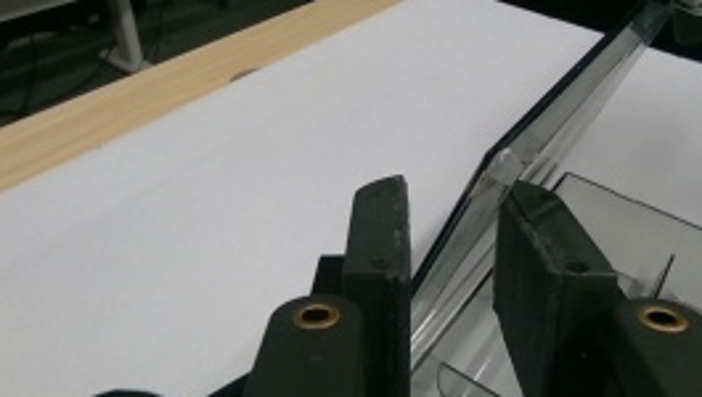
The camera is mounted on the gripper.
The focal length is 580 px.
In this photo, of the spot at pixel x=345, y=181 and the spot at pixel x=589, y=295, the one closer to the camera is the spot at pixel x=589, y=295.
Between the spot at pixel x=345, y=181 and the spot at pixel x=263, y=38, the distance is 10in.
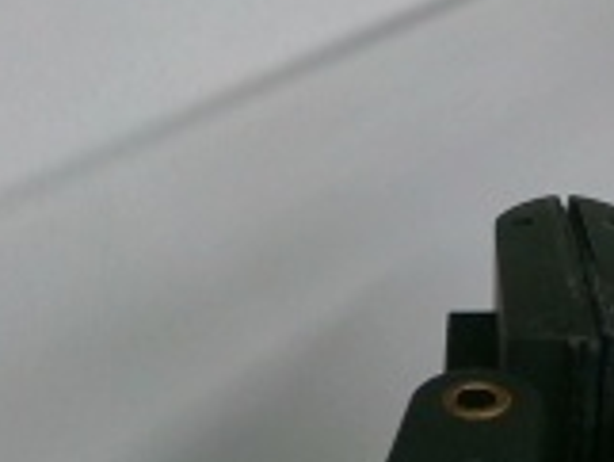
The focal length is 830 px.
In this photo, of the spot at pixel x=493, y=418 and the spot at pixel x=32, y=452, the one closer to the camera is the spot at pixel x=493, y=418.
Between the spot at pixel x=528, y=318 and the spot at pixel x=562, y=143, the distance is 5in.
